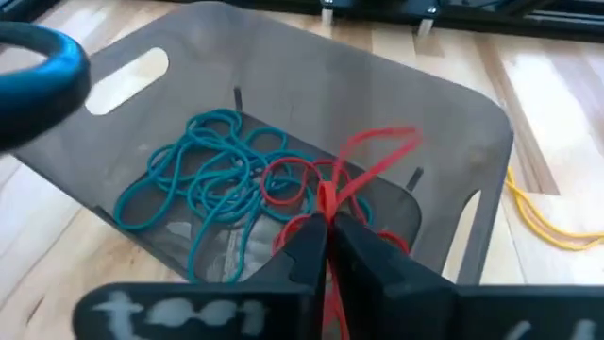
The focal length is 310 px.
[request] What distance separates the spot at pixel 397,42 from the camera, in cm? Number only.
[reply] 31.4
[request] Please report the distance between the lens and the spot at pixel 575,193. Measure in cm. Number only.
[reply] 21.0
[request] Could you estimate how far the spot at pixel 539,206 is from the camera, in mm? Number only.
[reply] 203
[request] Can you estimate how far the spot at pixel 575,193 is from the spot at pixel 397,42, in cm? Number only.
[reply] 20.4
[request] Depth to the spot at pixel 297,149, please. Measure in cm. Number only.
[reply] 22.2
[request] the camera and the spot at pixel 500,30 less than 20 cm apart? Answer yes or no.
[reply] No.
